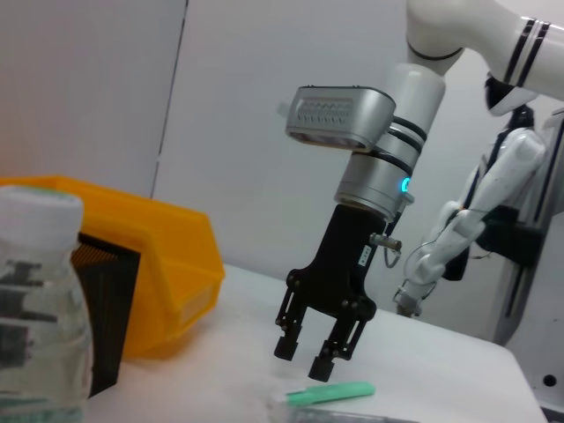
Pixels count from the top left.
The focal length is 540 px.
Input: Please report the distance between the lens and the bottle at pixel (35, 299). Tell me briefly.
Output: The bottle at pixel (35, 299) sits about 20.0 centimeters away.
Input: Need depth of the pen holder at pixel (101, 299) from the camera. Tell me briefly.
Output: 38.2 centimeters or so.
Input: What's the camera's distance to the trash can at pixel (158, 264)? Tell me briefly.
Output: That's 45.1 centimeters.
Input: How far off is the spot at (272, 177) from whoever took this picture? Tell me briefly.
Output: Its depth is about 86.8 centimeters.
